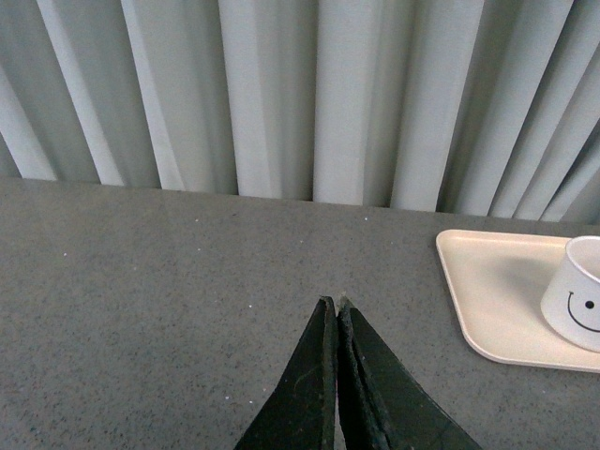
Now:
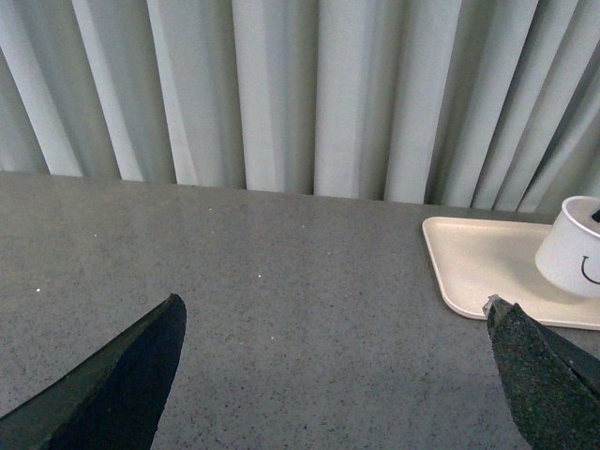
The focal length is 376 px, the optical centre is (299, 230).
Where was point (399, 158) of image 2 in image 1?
[409, 162]
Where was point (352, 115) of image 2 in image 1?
[357, 114]
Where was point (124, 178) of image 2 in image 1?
[102, 182]
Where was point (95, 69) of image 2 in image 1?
[61, 62]
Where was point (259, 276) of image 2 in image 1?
[250, 305]
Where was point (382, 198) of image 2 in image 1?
[388, 203]
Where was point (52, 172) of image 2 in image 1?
[23, 176]
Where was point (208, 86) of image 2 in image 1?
[192, 81]
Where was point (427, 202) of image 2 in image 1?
[439, 207]
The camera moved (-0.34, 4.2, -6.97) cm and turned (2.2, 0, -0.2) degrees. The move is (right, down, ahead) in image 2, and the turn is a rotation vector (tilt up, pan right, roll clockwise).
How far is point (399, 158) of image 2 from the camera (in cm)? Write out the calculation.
Same point in image 1: (409, 162)
Lens distortion: small
Corrected for the turn = (409, 162) rotated by (-2.2, 0, 0.2) degrees = (409, 177)
Disparity in y = 177 - 158 = 19 px
Pixels from centre = 177 - 230 = -53 px
Depth = (focal length × move down - pixels from centre × move ahead) / disparity = (376 × 4.2 - (-53) × (-6.97)) / 19 = (1579.2 - 369.41) / 19 = 1209.79 / 19 = 63.7 cm
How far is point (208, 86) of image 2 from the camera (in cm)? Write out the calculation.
Same point in image 1: (192, 81)
Lens distortion: small
Corrected for the turn = (192, 81) rotated by (-2.2, 0, 0.2) degrees = (194, 97)
Disparity in x = 194 - 208 = -14 px
Pixels from centre = 194 - 299 = -105 px
Depth = (focal length × move right - pixels from centre × move ahead) / disparity = (376 × (-0.34) - (-105) × (-6.97)) / (-14) = (-127.84 - 731.85) / (-14) = -859.69 / (-14) = 61.4 cm
